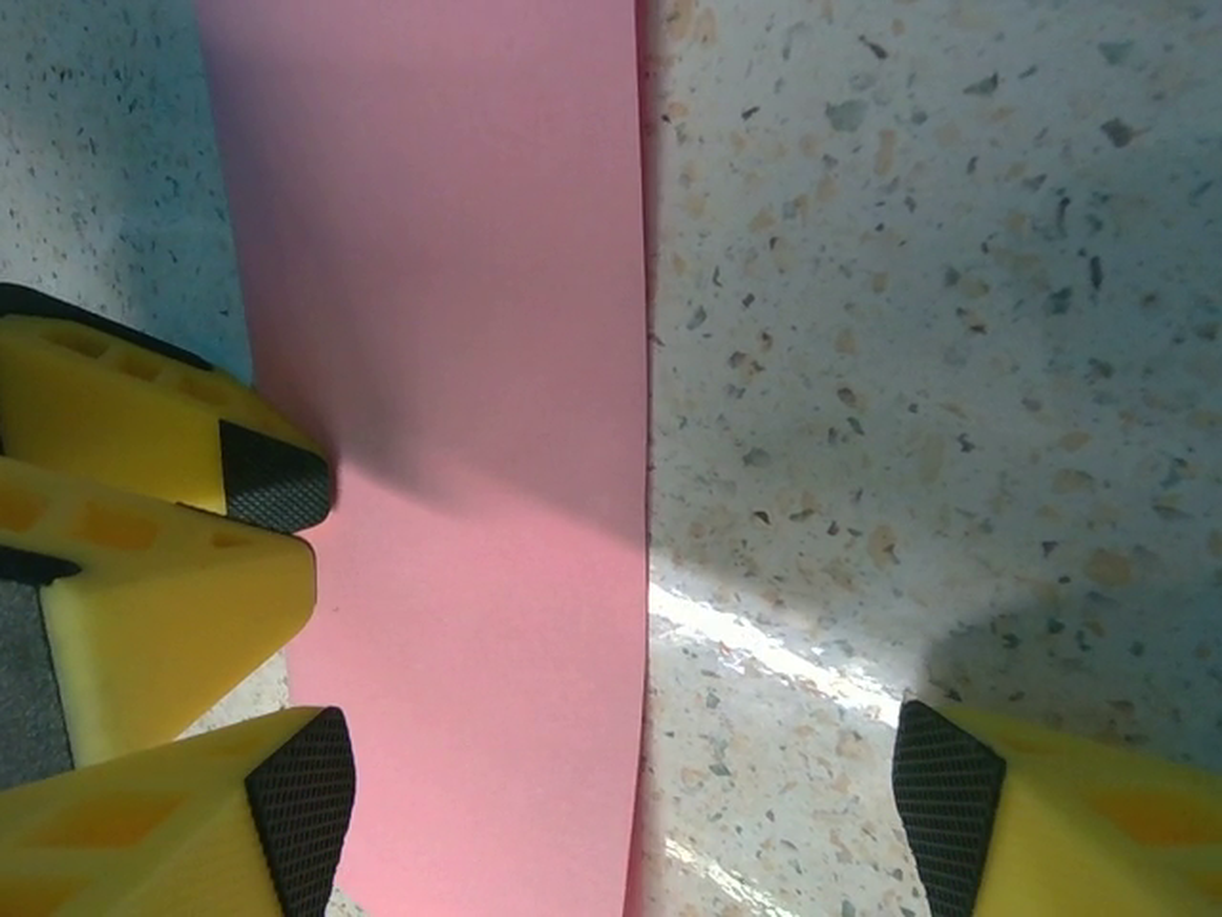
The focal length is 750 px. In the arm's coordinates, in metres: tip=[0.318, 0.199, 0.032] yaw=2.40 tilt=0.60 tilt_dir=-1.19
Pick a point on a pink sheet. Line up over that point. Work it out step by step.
Pink sheet: pixel (430, 161)
Where the gripper would land: (708, 666)
Offset right in the picture ≈ -0.050 m
Offset up in the picture ≈ 0.076 m
Picture right, in the arm's axes = (cos(yaw), sin(yaw)) = (cos(2.40), sin(2.40)) = (-0.737, 0.675)
Picture up, in the arm's axes = (-sin(yaw), cos(yaw)) = (-0.675, -0.737)
Move = offset right × picture right + offset up × picture up = -0.050 × (-0.737, 0.675) + 0.076 × (-0.675, -0.737) = (-0.014, -0.090) m
New position = tip + move = (0.318, 0.199) + (-0.014, -0.090) = (0.304, 0.109) m
Length of the move = √((-0.014)² + (-0.090)²) = 0.091 m
Lined up to begin with (within 0.02 m)? 0.091 ≥ 0.02, so no
